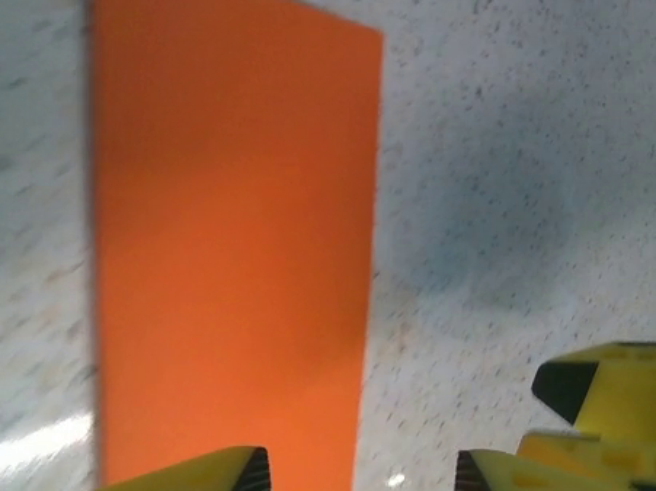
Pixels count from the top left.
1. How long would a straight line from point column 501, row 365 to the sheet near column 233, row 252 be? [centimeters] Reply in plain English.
approx 16.6 cm
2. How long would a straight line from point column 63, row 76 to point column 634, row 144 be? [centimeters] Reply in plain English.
approx 31.8 cm
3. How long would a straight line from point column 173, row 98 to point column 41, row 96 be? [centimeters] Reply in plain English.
approx 3.1 cm
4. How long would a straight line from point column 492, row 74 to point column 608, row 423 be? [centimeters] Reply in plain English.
approx 14.6 cm
